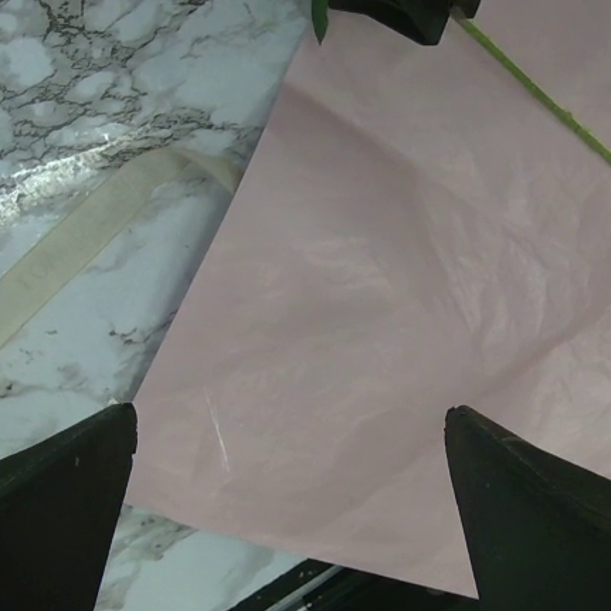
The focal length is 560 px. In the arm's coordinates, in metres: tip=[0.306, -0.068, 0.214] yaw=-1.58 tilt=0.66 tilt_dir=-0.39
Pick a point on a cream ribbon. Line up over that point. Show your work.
Cream ribbon: pixel (82, 234)
Going straight down, the gripper lands at: (212, 293)
Offset right in the image ≈ -0.068 m
Offset up in the image ≈ 0.037 m
Image right, in the arm's axes = (cos(yaw), sin(yaw)) = (cos(-1.58), sin(-1.58)) = (-0.009, -1.000)
Image up, in the arm's axes = (-sin(yaw), cos(yaw)) = (1.000, -0.009)
Move = offset right * image right + offset up * image up = -0.068 * (-0.009, -1.000) + 0.037 * (1.000, -0.009) = (0.038, 0.068) m
New position = tip + move = (0.306, -0.068) + (0.038, 0.068) = (0.344, 0.000) m
Distance to move = sqrt(0.038^2 + 0.068^2) = 0.078 m
Lined up already (within 0.02 m)? 0.078 >= 0.02, so no
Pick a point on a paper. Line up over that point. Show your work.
Paper: pixel (425, 251)
Going straight down, the gripper lands at: (212, 293)
Offset right in the image ≈ 0.141 m
Offset up in the image ≈ 0.019 m
Image right, in the arm's axes = (cos(yaw), sin(yaw)) = (cos(-1.58), sin(-1.58)) = (-0.009, -1.000)
Image up, in the arm's axes = (-sin(yaw), cos(yaw)) = (1.000, -0.009)
Move = offset right * image right + offset up * image up = 0.141 * (-0.009, -1.000) + 0.019 * (1.000, -0.009) = (0.018, -0.141) m
New position = tip + move = (0.306, -0.068) + (0.018, -0.141) = (0.324, -0.209) m
Distance to move = sqrt(0.018^2 + (-0.141)^2) = 0.142 m
Lined up already (within 0.02 m)? 0.142 >= 0.02, so no
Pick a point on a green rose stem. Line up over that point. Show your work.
Green rose stem: pixel (564, 116)
Going straight down, the gripper lands at: (212, 293)
Offset right in the image ≈ 0.234 m
Offset up in the image ≈ 0.105 m
Image right, in the arm's axes = (cos(yaw), sin(yaw)) = (cos(-1.58), sin(-1.58)) = (-0.009, -1.000)
Image up, in the arm's axes = (-sin(yaw), cos(yaw)) = (1.000, -0.009)
Move = offset right * image right + offset up * image up = 0.234 * (-0.009, -1.000) + 0.105 * (1.000, -0.009) = (0.103, -0.235) m
New position = tip + move = (0.306, -0.068) + (0.103, -0.235) = (0.409, -0.303) m
Distance to move = sqrt(0.103^2 + (-0.235)^2) = 0.257 m
Lined up already (within 0.02 m)? 0.257 >= 0.02, so no
